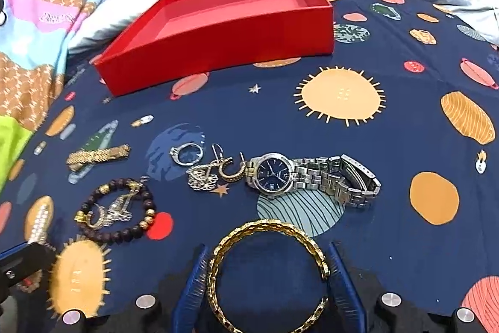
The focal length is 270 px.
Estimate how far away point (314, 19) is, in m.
0.193
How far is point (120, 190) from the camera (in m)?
0.177
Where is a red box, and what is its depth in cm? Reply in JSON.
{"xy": [258, 17], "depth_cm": 19.2}
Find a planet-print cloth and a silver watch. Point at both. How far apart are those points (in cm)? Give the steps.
Planet-print cloth: pixel (481, 218), depth ≈ 12.0 cm
Silver watch: pixel (341, 177), depth ≈ 14.3 cm
Offset across the image ≈ 9.1 cm
Depth offset = 14.3 − 12.0 = 2.3 cm
Straight-line distance = √(offset across the image² + depth offset²) = √(9.1² + 2.3²) = 9.4 cm
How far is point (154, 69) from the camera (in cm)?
22.8
